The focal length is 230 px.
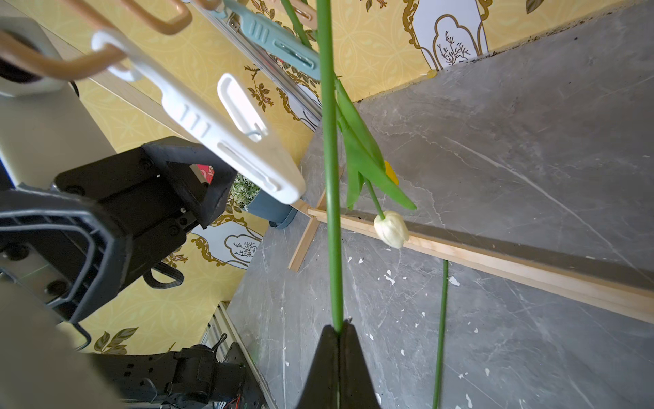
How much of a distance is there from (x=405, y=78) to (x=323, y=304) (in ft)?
1.840

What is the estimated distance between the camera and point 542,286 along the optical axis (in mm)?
239

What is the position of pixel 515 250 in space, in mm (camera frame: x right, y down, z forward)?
(219, 50, 279)

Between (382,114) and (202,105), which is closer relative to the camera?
(202,105)

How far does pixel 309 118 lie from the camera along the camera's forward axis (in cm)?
89.7

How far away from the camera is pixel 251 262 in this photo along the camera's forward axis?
734 mm

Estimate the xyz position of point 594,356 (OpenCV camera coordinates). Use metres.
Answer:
(0.231, 0.125, 0.204)

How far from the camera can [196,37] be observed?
0.660 metres

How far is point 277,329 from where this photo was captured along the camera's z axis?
50.5 cm

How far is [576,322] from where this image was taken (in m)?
0.219

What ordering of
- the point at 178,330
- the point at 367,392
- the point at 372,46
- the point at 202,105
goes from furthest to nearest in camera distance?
the point at 178,330 → the point at 372,46 → the point at 202,105 → the point at 367,392

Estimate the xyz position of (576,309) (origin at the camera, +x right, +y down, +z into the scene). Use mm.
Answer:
(236, 94, 223)

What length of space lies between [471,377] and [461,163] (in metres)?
0.280

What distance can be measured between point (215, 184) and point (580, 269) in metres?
0.348

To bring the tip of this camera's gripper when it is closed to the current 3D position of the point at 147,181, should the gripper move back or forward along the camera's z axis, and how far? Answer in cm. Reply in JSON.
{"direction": "forward", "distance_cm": 5.9}

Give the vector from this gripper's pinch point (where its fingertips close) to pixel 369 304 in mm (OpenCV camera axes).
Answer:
(58, 101, 284)

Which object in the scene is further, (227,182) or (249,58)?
(249,58)

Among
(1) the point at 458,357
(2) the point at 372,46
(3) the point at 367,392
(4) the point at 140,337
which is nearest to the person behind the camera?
(3) the point at 367,392

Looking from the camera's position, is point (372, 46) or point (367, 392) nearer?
point (367, 392)

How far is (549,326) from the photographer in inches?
9.09

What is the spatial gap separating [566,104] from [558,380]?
1.040ft

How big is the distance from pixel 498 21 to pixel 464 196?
32.9 centimetres

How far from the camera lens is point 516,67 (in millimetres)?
391

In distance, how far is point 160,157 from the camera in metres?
0.152

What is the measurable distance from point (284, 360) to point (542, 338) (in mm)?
410

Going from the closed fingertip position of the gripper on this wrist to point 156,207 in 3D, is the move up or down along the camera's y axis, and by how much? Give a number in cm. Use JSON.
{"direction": "up", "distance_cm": 5.0}

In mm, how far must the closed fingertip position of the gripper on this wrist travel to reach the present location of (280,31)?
141
